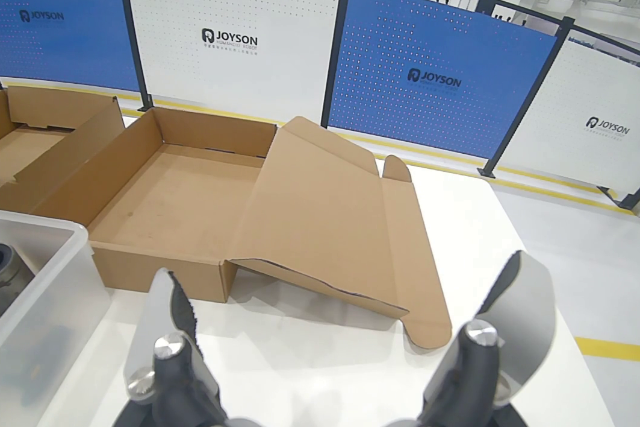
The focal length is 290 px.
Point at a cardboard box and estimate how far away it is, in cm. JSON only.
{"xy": [185, 193], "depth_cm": 42.7}
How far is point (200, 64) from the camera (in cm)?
210.3
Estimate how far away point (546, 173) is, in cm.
246.6
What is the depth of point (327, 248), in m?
0.343
